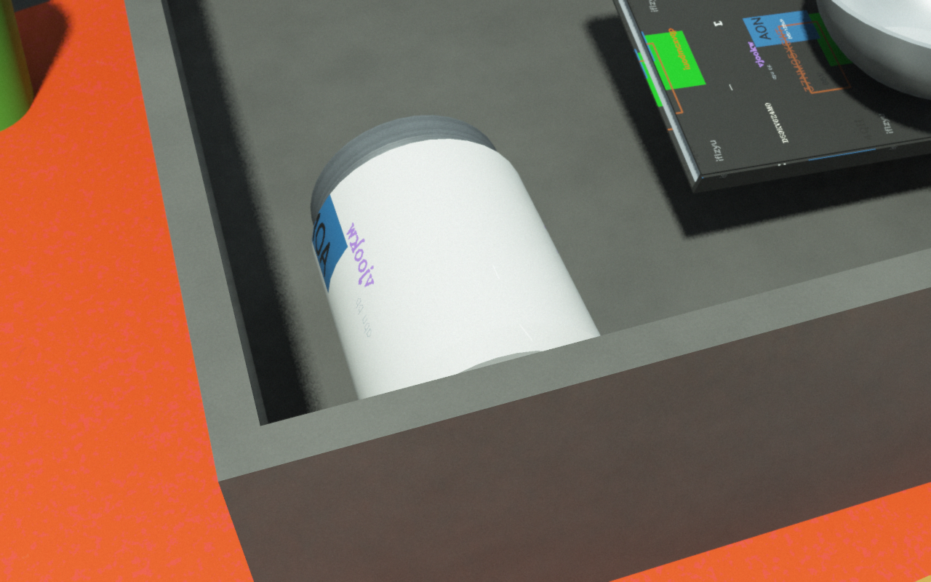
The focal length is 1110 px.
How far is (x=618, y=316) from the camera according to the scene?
17.39 inches

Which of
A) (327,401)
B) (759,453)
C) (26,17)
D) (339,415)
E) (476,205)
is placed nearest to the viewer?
(339,415)

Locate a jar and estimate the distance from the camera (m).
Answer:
(436, 257), 0.353 m

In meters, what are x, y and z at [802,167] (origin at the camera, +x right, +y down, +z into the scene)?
(0.128, -0.047, 0.420)

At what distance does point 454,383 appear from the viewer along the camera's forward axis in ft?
0.910

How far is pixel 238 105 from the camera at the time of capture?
1.745 feet

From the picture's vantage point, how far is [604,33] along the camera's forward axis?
1.850 feet

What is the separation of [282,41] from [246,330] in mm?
189

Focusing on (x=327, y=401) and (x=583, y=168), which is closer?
(x=327, y=401)

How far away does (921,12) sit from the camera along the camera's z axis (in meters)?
0.452

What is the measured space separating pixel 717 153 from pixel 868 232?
0.328ft

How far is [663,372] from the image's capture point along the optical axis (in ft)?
0.935

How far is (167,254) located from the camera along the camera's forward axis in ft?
1.551

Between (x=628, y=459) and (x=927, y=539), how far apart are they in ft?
0.443

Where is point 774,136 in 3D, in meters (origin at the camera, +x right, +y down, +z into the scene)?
(0.117, -0.058, 0.418)

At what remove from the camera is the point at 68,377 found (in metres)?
0.431

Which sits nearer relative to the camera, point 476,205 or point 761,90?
point 476,205

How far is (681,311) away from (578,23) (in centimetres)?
19.5
